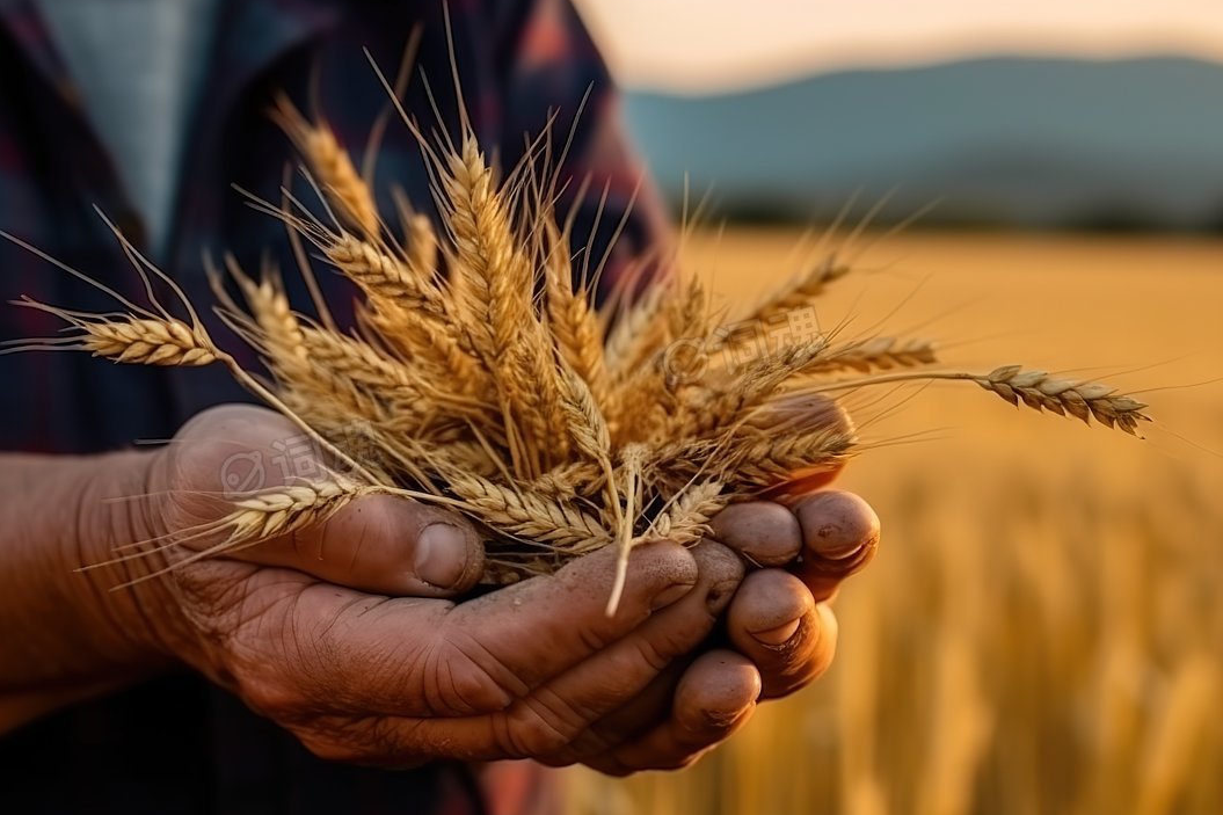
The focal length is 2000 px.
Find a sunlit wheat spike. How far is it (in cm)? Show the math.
Position in the image: (126, 337)
Opposite edges: (19, 300), (219, 354)
Span in the image = √((219 − 19)² + (354 − 300)²) = 207 px
Actual span ≈ 5.4 cm
Depth = focal length × actual span / span in the image = 2000 × 5.4 / 207 = 52.2 cm
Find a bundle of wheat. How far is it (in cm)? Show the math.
Position in the image: (532, 368)
Opposite edges: (31, 300), (1133, 426)
Span in the image = √((1133 − 31)² + (426 − 300)²) = 1109 px
Actual span ≈ 30.5 cm
Depth = focal length × actual span / span in the image = 2000 × 30.5 / 1109 = 55.0 cm
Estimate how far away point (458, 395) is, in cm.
56.4
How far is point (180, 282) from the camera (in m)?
0.686
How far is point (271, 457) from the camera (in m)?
0.540
